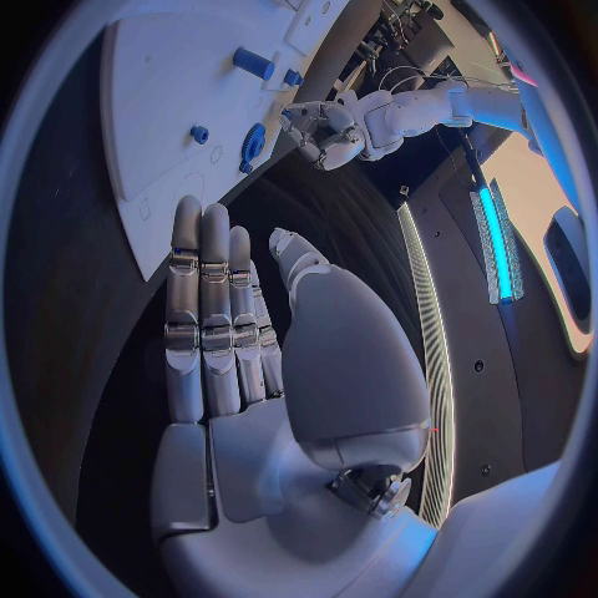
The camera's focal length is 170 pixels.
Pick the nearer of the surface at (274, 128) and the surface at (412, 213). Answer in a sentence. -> Weighing the surface at (274, 128) against the surface at (412, 213) for camera distance, the nearer is the surface at (274, 128).
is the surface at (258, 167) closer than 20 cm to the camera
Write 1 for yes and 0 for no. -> 0
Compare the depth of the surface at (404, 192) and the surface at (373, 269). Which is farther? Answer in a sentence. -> Between the surface at (373, 269) and the surface at (404, 192), the one that lies farther from the camera is the surface at (404, 192).
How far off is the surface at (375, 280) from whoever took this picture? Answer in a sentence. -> The range from the camera to the surface at (375, 280) is 115.7 cm.
